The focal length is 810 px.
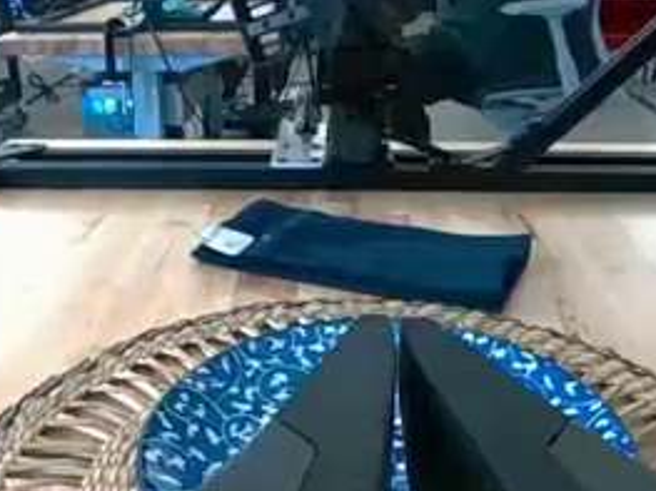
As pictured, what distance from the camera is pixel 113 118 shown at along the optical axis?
240.0 cm

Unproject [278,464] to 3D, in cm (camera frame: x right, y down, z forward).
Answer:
(-0.4, 1.8, 6.6)

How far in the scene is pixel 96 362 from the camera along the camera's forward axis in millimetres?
468

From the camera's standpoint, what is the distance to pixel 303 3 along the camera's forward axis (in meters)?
0.58

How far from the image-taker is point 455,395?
0.08 m

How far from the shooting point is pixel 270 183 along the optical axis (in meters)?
0.77

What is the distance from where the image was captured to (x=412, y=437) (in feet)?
0.31

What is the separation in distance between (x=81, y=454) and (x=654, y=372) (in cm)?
31.5

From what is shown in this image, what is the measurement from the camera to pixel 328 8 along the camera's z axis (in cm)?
56.1

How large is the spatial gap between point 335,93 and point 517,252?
25.5 cm

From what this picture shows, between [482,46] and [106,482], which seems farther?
[482,46]

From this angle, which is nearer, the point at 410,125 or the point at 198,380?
the point at 198,380

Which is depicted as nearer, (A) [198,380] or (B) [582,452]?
(B) [582,452]

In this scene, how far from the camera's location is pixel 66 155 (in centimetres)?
81.8

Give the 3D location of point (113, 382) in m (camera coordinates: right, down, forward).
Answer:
(-0.118, 0.075, 0.448)

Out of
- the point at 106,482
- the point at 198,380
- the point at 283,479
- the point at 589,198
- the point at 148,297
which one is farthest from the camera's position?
the point at 589,198

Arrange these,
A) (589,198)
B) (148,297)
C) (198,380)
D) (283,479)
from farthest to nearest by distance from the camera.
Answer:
(589,198) → (148,297) → (198,380) → (283,479)

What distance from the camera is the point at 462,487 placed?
7.8cm

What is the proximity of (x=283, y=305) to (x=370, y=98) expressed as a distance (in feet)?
0.93

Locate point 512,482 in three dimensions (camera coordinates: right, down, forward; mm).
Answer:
(15, 19, 65)

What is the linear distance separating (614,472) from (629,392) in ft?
1.32

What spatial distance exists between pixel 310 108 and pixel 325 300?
327 mm

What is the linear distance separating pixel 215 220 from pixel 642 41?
407mm
